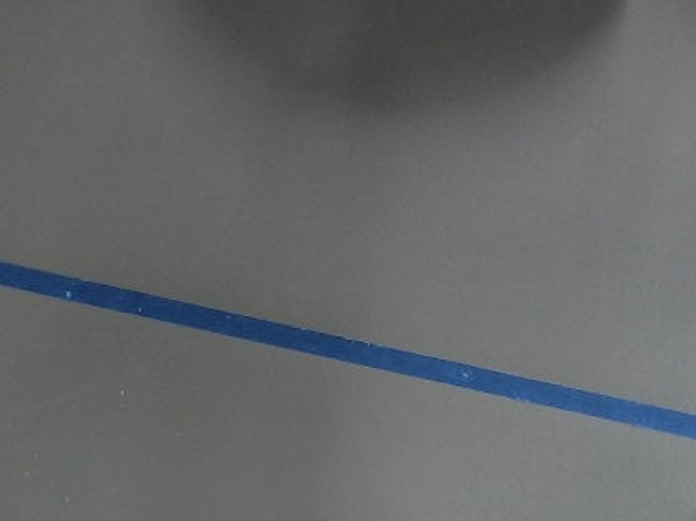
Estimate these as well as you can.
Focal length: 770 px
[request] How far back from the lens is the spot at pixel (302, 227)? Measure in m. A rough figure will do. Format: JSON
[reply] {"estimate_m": 0.33}
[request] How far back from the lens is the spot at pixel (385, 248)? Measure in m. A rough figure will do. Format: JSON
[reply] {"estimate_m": 0.33}
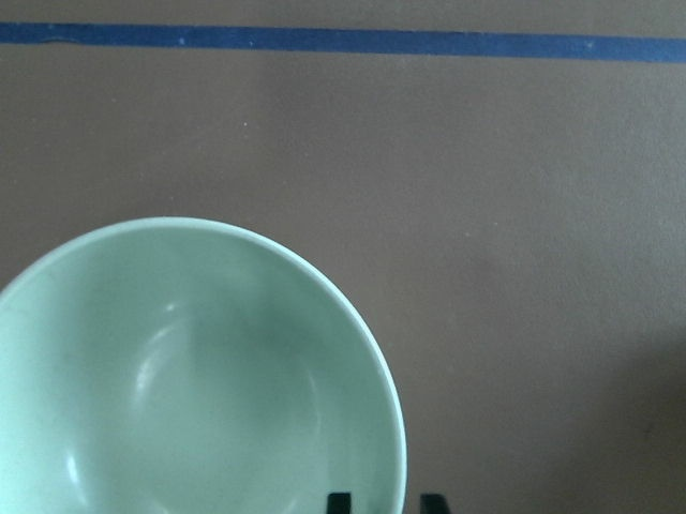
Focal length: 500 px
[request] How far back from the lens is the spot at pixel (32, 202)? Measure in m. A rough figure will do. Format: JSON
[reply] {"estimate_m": 0.21}
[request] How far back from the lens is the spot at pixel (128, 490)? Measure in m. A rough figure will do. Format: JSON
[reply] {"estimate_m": 0.19}
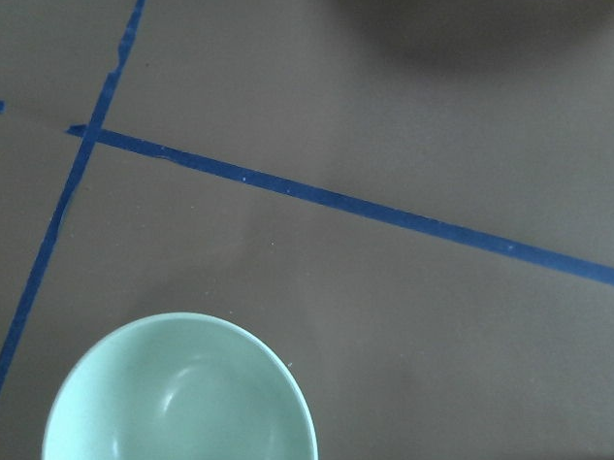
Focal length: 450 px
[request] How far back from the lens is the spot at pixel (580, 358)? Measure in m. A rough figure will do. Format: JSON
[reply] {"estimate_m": 0.25}
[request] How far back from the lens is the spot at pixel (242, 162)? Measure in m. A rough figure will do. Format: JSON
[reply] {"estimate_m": 0.29}
